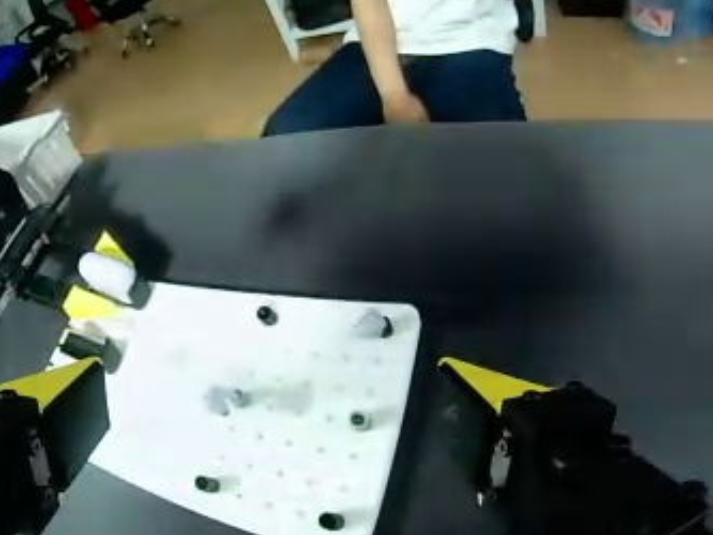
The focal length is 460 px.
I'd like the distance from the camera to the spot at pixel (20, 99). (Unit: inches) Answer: 79.7 in.
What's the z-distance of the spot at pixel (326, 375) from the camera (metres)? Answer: 0.276 m.
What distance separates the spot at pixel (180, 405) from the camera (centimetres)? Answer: 28.5 cm.
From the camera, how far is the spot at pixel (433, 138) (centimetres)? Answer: 37.6 cm.
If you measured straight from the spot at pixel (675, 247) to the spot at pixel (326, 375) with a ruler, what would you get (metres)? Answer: 0.253 m.
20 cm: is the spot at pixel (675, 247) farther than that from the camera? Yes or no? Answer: Yes.
